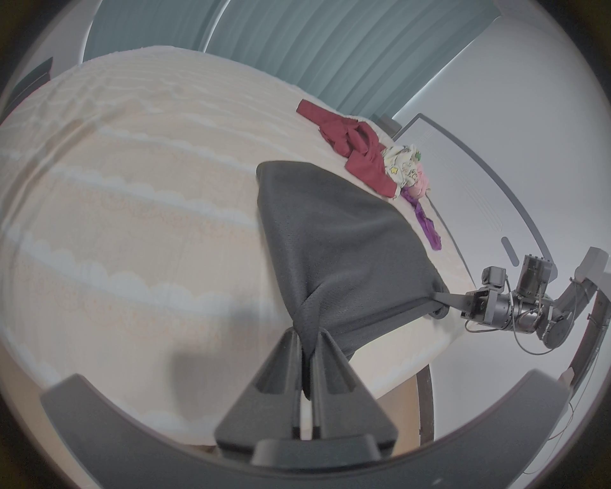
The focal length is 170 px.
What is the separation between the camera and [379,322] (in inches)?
5.43

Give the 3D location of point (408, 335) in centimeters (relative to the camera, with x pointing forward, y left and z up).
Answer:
(17.4, -13.3, -11.6)

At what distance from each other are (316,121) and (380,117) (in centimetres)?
149.9

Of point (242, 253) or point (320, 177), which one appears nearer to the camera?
point (242, 253)

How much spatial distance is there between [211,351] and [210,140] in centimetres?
21.5

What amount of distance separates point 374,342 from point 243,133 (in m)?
0.309

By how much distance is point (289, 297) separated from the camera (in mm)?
107

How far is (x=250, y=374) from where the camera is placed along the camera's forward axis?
0.263 ft

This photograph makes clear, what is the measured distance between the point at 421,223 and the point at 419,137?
3.426 feet

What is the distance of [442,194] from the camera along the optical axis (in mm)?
810

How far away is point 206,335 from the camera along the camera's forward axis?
7.9 cm

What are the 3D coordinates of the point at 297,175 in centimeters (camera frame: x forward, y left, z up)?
(17.0, 0.9, 7.4)

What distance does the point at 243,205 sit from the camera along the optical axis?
0.474 ft

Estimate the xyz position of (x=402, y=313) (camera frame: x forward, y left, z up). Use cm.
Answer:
(16.3, -11.1, -7.8)

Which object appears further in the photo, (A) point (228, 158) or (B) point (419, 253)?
(B) point (419, 253)

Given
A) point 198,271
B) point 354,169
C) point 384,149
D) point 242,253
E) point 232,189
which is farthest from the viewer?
point 384,149

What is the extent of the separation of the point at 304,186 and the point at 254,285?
115mm

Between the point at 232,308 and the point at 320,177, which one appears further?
the point at 320,177

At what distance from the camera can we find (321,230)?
0.479 feet

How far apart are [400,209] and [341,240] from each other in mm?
368

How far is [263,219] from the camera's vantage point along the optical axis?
135mm

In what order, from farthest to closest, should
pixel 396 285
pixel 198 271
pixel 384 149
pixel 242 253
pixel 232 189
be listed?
pixel 384 149
pixel 396 285
pixel 232 189
pixel 242 253
pixel 198 271

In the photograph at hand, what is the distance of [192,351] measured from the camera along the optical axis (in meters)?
0.070
